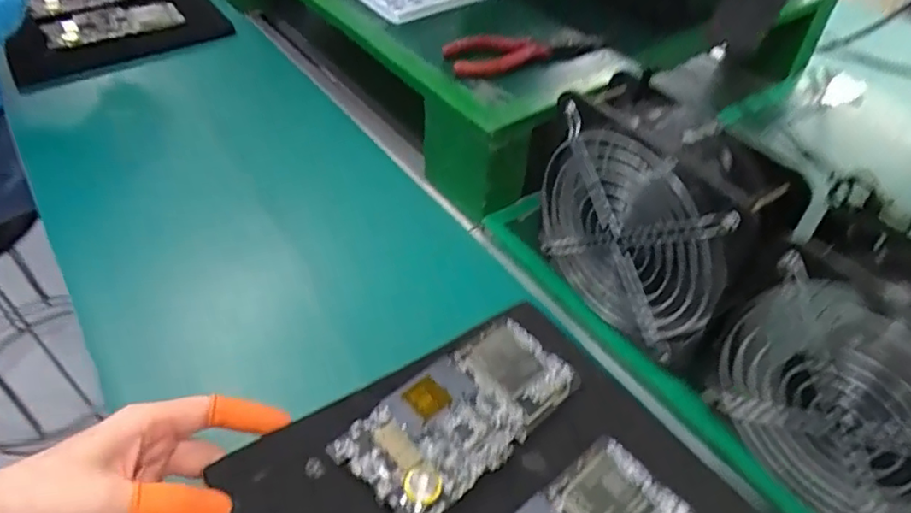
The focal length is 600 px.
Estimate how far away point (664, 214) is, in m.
0.36
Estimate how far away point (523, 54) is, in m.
0.51
